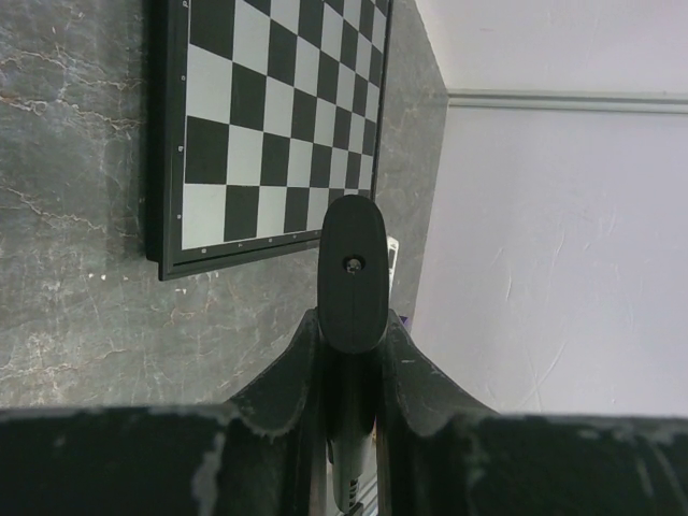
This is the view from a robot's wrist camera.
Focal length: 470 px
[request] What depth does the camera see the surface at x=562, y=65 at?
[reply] 75.6 cm
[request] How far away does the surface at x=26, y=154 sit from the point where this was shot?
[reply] 19.3 cm
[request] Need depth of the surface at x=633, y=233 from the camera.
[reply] 79.5 cm
